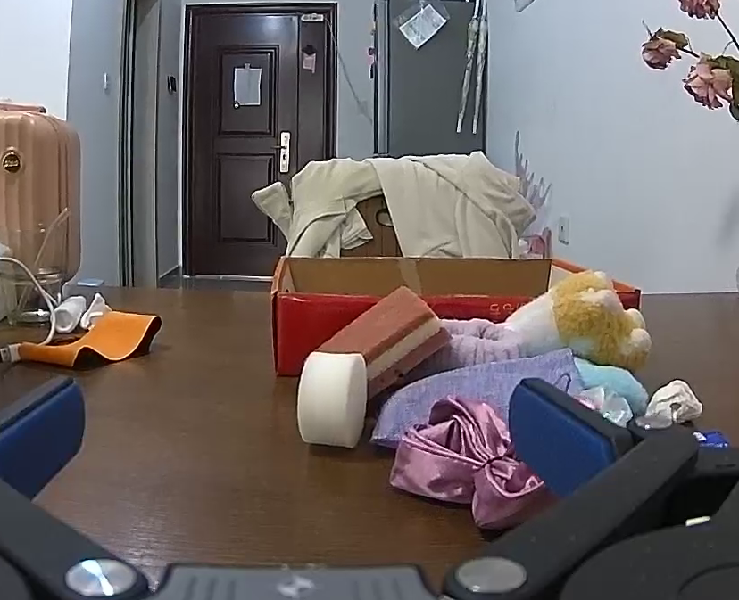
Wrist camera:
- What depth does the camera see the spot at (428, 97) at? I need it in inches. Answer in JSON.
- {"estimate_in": 127.4}
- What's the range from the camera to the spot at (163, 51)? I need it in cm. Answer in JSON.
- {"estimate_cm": 426.8}
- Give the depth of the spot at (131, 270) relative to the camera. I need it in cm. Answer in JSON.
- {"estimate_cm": 400.0}
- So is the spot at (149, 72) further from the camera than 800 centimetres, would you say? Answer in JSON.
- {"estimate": false}
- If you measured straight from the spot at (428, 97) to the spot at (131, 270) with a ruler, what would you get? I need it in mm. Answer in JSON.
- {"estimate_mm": 2123}
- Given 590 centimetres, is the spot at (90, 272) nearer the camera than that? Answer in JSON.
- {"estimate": true}
